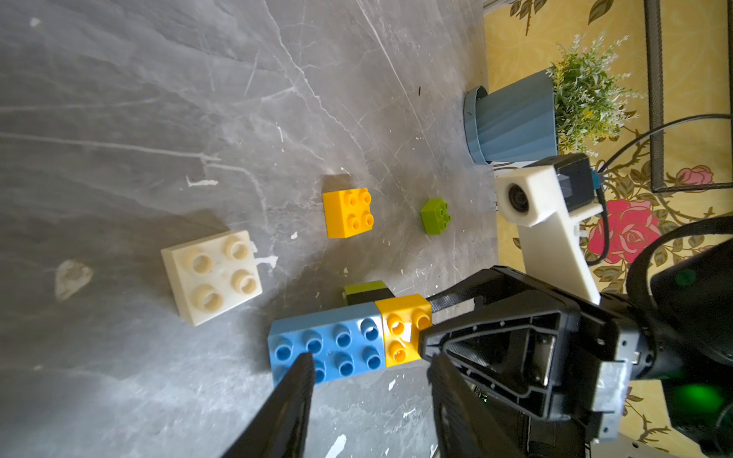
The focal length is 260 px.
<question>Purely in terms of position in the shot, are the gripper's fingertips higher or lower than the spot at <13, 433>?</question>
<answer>In the shot, the gripper's fingertips appear higher than the spot at <13, 433>.</answer>
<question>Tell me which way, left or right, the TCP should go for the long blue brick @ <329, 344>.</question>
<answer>Looks like left.</answer>
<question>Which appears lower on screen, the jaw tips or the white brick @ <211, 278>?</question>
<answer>The jaw tips are lower in the image.</answer>
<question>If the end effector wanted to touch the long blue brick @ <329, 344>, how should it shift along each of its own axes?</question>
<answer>You'd move 0.8 in to the left, 1.0 in down and 1.2 in forward.</answer>
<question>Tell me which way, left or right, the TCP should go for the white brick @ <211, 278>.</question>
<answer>Looks like left.</answer>
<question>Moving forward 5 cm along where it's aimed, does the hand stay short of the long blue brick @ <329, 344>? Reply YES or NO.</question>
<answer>NO</answer>
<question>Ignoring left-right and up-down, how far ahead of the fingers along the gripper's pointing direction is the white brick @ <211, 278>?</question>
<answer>Estimated 1.1 in.</answer>
